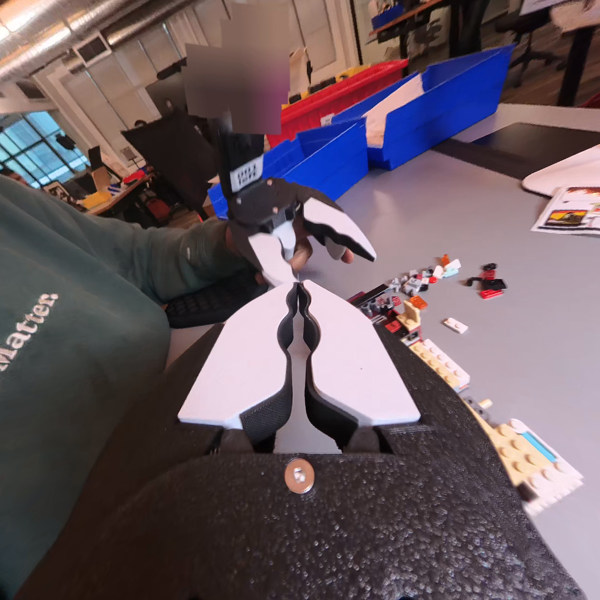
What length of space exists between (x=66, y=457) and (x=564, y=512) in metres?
0.327

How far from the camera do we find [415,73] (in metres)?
0.613

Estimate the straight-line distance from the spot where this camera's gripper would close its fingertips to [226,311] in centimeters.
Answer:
23.1

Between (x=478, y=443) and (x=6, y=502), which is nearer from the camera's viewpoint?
(x=478, y=443)

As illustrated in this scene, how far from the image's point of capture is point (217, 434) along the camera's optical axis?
0.061m

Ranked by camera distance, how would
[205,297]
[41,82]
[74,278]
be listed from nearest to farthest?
[74,278], [205,297], [41,82]

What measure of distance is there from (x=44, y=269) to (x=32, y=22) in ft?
19.432

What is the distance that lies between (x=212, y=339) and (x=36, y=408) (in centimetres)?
21.3

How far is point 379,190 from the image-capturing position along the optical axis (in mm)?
473

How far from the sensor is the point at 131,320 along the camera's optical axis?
12.15 inches

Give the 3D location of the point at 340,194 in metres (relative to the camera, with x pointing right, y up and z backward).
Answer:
(0.082, 0.216, -0.513)

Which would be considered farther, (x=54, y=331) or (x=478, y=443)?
(x=54, y=331)

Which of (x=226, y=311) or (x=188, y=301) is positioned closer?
(x=226, y=311)

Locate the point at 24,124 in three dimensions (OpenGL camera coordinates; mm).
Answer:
(-5071, 3228, -4639)

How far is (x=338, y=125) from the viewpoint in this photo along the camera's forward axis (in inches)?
20.76

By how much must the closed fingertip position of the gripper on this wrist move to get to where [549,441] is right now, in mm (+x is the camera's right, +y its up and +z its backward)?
(153, -95, -10)

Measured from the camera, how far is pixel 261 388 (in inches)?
2.80

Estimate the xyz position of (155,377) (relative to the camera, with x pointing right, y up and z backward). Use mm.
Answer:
(-175, -93, -305)

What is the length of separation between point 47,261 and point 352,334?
1.093 ft

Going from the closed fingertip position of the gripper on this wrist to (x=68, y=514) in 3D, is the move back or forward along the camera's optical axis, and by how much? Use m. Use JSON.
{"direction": "forward", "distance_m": 0.040}

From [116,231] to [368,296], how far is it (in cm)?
37.3

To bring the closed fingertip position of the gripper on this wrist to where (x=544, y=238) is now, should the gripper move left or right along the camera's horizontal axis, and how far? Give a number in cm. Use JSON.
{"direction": "right", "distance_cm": 25.4}

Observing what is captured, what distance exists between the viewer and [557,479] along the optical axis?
129 mm

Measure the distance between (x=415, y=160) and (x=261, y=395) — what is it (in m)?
0.589

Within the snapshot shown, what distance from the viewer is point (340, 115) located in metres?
0.596

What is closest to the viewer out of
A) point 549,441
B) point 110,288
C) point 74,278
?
point 549,441

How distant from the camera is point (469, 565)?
1.54 inches
